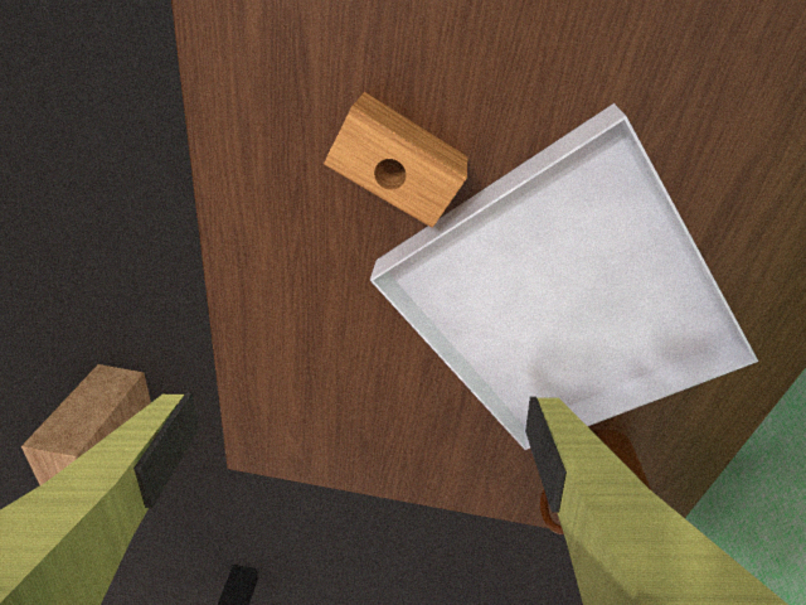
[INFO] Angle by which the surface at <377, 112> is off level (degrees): 90
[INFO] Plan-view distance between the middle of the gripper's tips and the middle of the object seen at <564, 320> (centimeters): 23.9
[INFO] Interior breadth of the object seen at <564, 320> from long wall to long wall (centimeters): 25.4
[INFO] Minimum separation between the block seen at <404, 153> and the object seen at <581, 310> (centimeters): 1.4
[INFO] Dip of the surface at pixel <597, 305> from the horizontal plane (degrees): 0
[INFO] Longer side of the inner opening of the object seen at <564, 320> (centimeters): 28.5
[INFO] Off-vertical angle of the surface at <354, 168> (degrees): 90
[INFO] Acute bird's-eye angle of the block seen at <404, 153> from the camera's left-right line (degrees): 30
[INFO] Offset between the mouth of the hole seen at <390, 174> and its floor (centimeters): 5.1
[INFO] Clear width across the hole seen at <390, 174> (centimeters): 2.7
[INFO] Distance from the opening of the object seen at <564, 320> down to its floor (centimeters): 3.7
